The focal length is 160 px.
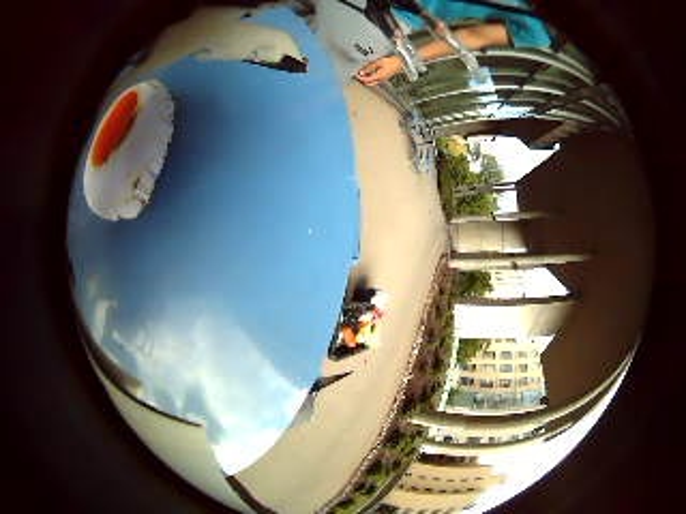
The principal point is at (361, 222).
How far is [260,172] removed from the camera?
0.165 metres

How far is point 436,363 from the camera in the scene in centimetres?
390.1

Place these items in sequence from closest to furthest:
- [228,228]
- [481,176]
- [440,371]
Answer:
[228,228], [440,371], [481,176]

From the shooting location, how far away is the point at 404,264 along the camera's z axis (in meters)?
2.659

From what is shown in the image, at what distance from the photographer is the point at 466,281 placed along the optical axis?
5.098m

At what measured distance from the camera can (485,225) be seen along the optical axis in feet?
16.828

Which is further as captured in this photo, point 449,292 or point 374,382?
point 449,292

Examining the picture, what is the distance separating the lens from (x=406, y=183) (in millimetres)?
2954

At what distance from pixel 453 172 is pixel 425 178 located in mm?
2412

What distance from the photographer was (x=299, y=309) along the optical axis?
206 millimetres

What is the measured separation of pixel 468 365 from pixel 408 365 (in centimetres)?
302.4

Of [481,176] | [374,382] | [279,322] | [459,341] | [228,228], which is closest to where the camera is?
[228,228]

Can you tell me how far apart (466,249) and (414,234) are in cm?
404.5

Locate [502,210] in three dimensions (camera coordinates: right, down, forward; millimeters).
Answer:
(5355, -918, 4557)

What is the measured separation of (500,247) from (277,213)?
7148mm

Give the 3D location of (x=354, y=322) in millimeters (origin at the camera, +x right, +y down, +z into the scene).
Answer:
(-20, 638, 1094)

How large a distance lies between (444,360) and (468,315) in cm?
173.3

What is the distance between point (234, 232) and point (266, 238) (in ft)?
0.128

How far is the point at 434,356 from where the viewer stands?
12.887 ft

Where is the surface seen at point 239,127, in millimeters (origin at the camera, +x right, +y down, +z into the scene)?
(-138, -126, 135)

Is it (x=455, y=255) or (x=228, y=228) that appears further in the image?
(x=455, y=255)

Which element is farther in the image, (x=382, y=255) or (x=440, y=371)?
(x=440, y=371)

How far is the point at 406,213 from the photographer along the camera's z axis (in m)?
2.839
